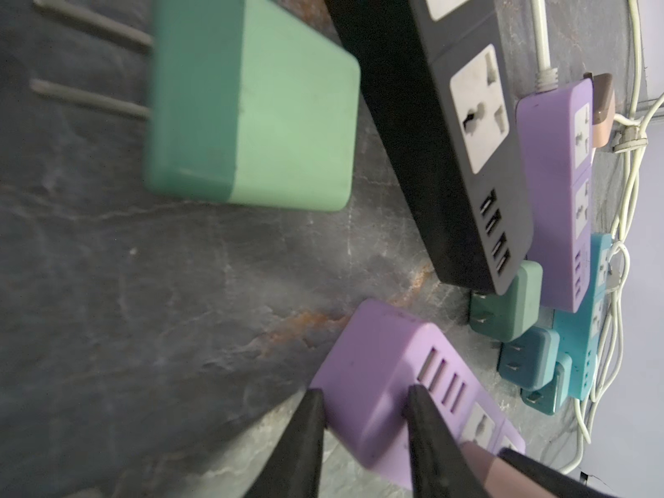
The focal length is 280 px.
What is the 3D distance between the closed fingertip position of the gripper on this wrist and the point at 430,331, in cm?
3.5

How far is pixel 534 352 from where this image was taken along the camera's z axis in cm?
18.6

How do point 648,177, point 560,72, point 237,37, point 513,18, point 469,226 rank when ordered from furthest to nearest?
point 648,177 → point 560,72 → point 513,18 → point 469,226 → point 237,37

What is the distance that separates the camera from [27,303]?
0.217 ft

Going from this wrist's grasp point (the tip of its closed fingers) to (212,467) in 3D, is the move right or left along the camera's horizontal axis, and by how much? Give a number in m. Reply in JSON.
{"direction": "left", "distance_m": 0.045}

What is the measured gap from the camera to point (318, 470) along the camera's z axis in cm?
8.5

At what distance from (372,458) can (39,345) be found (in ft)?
0.29

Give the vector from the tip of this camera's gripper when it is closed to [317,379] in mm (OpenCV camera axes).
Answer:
(-14, -4, 12)

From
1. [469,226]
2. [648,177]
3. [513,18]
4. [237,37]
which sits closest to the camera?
[237,37]

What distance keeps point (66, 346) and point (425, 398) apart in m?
0.09

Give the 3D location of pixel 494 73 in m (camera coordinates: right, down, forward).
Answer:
(0.064, -0.064, 0.103)

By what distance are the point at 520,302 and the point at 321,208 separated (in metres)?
0.14

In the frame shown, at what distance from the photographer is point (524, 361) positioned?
7.49 inches

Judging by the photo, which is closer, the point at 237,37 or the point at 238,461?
the point at 237,37

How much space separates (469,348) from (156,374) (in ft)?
0.56

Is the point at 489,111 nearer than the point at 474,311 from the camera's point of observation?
Yes

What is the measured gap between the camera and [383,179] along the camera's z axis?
0.12m

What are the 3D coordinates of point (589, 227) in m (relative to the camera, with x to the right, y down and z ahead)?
(0.208, -0.016, 0.206)

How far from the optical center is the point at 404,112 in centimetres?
9.8

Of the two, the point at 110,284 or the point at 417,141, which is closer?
the point at 110,284

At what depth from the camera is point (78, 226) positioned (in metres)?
0.07

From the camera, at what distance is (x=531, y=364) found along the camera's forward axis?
18.7 centimetres

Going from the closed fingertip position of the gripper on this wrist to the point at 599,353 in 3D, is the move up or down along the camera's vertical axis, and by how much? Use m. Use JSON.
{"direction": "down", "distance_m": 0.113}

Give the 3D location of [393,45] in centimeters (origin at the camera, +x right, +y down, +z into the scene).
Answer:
(2.0, -6.0, 8.6)

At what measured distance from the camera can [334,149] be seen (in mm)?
73

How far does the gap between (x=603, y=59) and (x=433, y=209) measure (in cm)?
35.6
